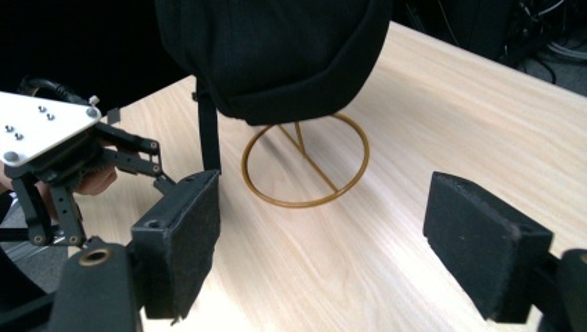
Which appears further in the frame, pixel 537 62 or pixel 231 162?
pixel 537 62

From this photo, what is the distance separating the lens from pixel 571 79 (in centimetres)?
124.6

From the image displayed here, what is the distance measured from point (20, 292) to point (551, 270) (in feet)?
2.085

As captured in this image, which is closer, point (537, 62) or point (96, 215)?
point (96, 215)

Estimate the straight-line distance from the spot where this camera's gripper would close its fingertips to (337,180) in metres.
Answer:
0.234

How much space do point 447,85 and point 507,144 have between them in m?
0.121

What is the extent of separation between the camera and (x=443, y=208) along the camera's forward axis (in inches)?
3.53

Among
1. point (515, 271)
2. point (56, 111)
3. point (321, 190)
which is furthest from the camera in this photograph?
point (321, 190)

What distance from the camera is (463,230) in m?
0.081

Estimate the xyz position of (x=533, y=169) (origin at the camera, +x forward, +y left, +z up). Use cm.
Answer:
(30.3, -24.4, -0.4)

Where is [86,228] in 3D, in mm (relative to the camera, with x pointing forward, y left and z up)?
(373, 258, -79)

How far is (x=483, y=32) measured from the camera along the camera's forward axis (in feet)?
3.971

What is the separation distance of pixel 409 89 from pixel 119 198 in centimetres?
41.9

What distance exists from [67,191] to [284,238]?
19.5cm

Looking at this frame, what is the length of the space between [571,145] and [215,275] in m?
0.389

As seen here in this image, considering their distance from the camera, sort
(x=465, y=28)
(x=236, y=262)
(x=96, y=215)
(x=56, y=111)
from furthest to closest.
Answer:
(x=465, y=28) → (x=96, y=215) → (x=236, y=262) → (x=56, y=111)

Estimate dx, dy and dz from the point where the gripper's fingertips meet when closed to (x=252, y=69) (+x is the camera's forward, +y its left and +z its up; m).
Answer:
(0.073, 0.034, 0.066)

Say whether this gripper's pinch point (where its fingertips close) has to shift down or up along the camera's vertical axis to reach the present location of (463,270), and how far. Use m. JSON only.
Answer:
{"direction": "down", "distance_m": 0.022}

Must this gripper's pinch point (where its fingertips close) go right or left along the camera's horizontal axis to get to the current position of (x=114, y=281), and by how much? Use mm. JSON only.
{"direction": "left", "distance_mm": 42}

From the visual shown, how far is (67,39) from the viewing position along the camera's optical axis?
90.8 cm

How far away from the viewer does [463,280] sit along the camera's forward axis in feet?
0.268

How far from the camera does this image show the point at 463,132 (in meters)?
0.352

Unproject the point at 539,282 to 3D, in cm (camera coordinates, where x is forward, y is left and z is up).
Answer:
(6.4, -5.3, -2.5)

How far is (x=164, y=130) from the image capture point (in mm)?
473

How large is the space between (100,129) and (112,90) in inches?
38.04

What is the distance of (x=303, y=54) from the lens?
0.174 metres

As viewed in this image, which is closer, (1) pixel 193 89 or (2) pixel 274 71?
(2) pixel 274 71
